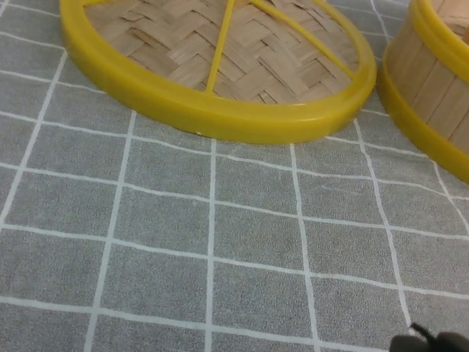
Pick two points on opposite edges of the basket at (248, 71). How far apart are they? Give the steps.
Physical span ≈ 20.3 cm
Opposite edges: (83, 71), (375, 71)
Apparent span = 375 - 83 = 292 px
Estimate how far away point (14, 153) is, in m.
0.294
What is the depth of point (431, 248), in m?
0.314
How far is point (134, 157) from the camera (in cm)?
31.1
